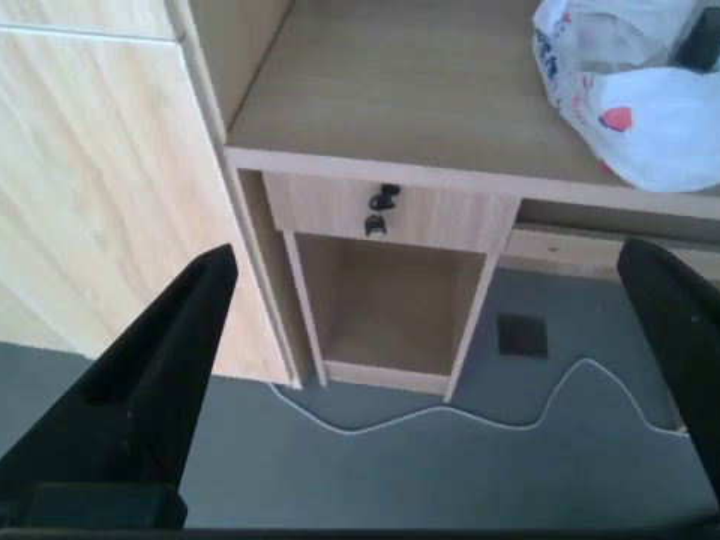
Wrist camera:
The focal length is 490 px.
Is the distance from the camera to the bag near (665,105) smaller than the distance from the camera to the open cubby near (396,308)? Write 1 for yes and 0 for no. 1
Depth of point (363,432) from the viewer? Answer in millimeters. Approximately 1035 millimeters.
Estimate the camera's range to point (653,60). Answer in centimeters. Approximately 61.3 centimeters.
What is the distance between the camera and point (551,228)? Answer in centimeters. Approximately 57.9 centimeters.
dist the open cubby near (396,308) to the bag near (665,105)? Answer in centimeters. Approximately 70.4 centimeters.
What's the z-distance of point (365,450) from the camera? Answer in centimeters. Approximately 101.3 centimeters.
